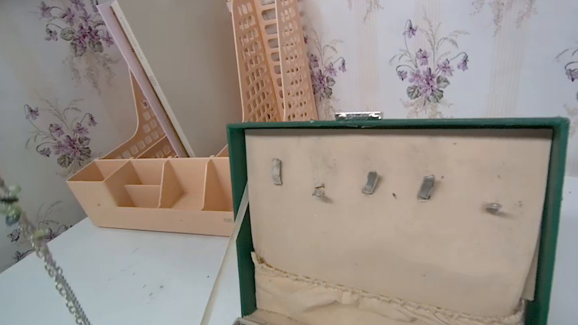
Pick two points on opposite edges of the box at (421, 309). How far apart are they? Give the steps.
True span ≈ 23.1 cm
Endpoints: (240, 290), (545, 322)
Apparent span = √((545 - 240)² + (322 - 290)²) = 307 px
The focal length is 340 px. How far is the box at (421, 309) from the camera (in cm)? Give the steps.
Depth = focal length × true span / apparent span = 340 × 23.1 / 307 = 25.6 cm
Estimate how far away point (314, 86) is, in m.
0.697
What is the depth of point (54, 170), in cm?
63.0
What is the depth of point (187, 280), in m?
0.447
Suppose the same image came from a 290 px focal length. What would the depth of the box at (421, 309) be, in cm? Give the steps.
Depth = focal length × true span / apparent span = 290 × 23.1 / 307 = 21.8 cm
